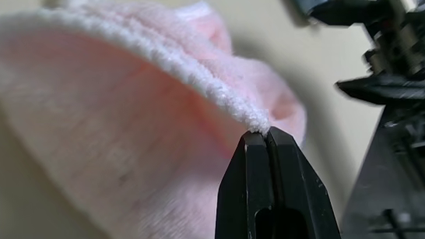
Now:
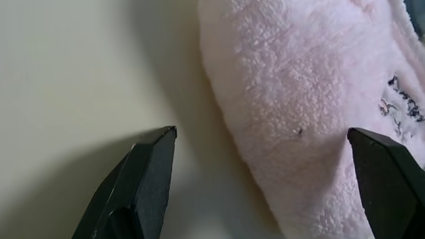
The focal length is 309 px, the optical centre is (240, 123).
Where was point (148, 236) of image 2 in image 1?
on the gripper
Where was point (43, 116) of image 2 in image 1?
out of view
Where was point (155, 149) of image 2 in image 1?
on the gripper
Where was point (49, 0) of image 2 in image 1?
out of view
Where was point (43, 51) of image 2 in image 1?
out of view
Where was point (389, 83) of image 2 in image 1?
moved
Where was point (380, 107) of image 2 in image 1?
moved
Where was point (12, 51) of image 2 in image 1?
out of view
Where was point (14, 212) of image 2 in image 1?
out of view
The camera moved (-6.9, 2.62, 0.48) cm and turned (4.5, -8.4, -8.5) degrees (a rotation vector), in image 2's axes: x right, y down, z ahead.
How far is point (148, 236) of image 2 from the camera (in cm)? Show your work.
Match in image 1: it moves with the camera, so can't triangulate
Depth by eye ≈ 8.4 cm
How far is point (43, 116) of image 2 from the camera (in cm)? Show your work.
Match in image 1: out of view, so can't triangulate
Depth by eye ≈ 10.5 cm
